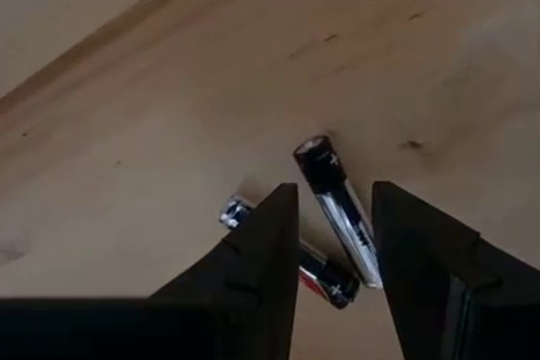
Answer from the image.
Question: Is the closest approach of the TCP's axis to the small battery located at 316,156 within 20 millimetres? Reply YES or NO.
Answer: YES

